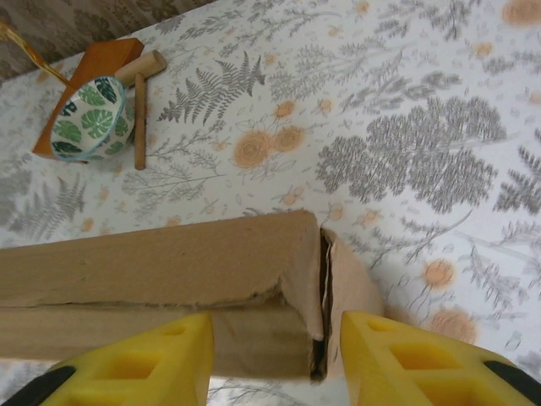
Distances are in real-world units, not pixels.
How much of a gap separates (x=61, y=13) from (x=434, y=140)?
62.6 cm

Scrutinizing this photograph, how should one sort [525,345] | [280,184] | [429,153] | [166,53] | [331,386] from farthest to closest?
1. [166,53]
2. [280,184]
3. [429,153]
4. [331,386]
5. [525,345]

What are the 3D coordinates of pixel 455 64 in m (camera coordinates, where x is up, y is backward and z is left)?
(0.126, -0.298, -0.166)

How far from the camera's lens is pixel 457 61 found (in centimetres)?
29.8

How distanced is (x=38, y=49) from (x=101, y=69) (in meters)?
0.24

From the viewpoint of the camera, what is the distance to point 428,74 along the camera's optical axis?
0.30m

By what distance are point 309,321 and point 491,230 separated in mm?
205

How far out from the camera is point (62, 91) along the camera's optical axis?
576 mm

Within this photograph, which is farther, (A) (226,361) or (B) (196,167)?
(B) (196,167)

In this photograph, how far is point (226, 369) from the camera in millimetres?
109

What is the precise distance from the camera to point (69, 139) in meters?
0.44

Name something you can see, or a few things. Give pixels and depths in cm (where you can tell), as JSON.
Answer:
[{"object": "small bowl", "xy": [89, 118], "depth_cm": 45.7}, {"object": "wooden stick", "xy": [139, 118], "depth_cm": 43.6}, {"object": "orange-brown base board", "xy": [102, 63], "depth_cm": 51.6}, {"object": "paper box", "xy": [153, 271]}]

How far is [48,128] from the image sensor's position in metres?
0.51

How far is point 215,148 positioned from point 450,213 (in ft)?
0.81

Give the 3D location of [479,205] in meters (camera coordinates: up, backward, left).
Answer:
(-0.002, -0.248, -0.157)

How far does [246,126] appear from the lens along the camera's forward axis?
1.219 ft

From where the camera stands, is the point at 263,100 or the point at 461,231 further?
the point at 263,100

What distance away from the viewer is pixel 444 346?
2.71 inches
